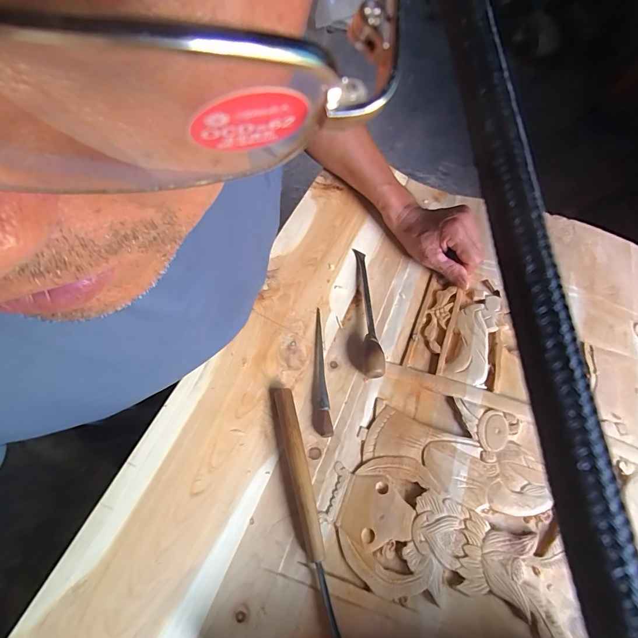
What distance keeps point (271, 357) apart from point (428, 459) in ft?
0.652

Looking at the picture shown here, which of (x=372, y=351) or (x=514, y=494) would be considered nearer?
(x=514, y=494)

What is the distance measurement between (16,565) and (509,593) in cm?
84.7

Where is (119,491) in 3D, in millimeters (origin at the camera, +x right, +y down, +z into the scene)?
(-178, 154, 333)

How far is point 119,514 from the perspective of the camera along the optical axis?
1.073ft

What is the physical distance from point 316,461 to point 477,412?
0.588 feet

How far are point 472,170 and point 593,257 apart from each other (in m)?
1.023

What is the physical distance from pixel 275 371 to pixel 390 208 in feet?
0.911

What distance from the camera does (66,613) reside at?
11.47 inches

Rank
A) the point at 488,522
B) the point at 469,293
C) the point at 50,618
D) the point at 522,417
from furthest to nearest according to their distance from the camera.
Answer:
the point at 469,293 → the point at 522,417 → the point at 488,522 → the point at 50,618

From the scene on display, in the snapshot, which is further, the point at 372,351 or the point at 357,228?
the point at 357,228

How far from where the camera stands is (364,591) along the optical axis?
1.058ft

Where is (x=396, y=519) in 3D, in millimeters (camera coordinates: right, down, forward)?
(72, 187, 348)

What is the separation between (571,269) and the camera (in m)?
0.502

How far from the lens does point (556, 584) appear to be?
32.0 centimetres

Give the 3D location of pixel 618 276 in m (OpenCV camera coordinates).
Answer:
(0.404, -0.058, 0.503)

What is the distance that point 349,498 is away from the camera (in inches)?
14.41

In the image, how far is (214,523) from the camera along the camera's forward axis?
0.342m

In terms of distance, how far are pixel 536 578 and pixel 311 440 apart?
0.758ft

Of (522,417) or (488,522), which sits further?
(522,417)

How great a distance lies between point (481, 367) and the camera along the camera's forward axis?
43.0cm

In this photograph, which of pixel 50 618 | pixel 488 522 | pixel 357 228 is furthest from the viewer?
pixel 357 228

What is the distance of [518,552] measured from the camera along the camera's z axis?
0.327 meters
